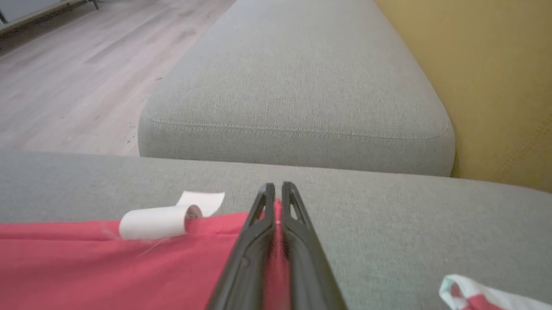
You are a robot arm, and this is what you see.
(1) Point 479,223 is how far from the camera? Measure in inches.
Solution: Around 8.5 inches.
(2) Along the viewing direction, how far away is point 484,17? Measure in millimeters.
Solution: Around 381 millimeters.
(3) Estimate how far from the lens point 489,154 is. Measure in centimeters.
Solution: Around 35.4 centimeters.
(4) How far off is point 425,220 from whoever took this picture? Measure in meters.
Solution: Around 0.213 meters.
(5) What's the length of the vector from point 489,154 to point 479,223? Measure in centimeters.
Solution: Around 20.4 centimeters.
